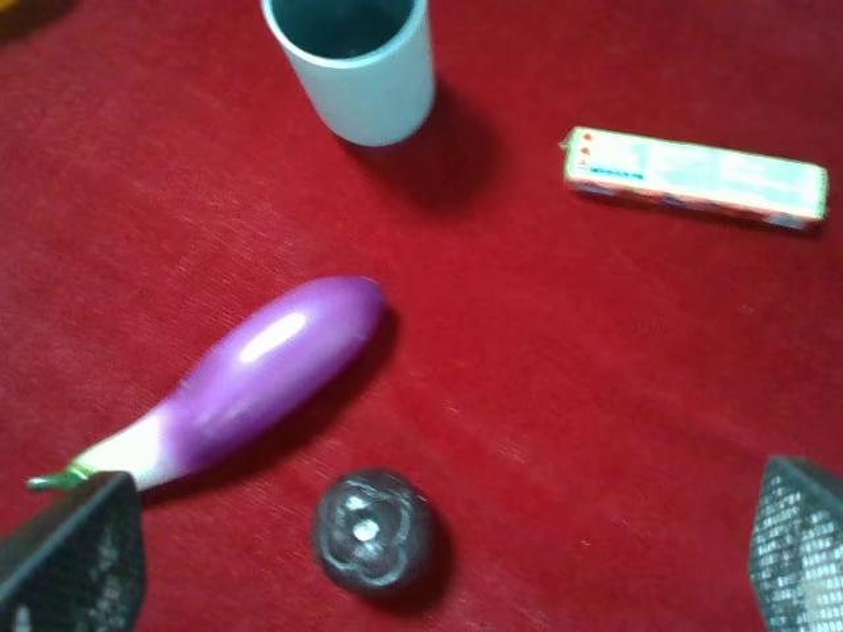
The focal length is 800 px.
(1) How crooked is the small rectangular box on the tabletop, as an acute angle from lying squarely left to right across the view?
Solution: about 12 deg
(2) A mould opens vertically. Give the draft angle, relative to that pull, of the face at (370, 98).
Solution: about 3 deg
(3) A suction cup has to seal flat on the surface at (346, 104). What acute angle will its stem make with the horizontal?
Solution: about 3 deg
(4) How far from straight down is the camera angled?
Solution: about 11 deg
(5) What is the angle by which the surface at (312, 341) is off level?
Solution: about 24 deg
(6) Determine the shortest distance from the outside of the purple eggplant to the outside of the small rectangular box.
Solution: about 11 cm
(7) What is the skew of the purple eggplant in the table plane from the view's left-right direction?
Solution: about 33 deg
